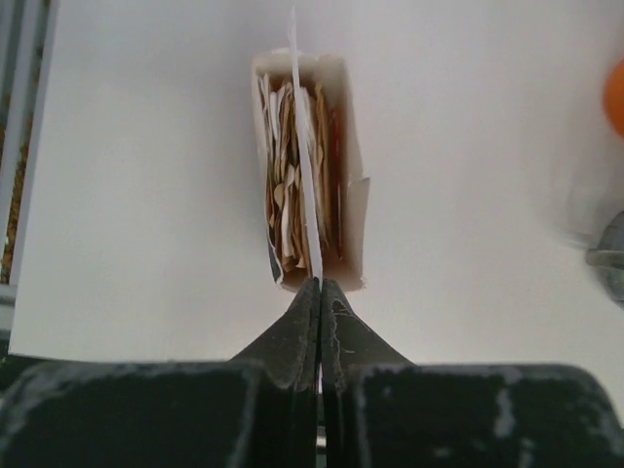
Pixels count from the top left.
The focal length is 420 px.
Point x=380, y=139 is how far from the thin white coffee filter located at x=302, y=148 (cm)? 21.9 centimeters
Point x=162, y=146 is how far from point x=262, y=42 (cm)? 12.6 centimeters
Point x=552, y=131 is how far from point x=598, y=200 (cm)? 8.1 centimeters
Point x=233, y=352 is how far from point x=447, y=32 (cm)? 34.8 centimeters
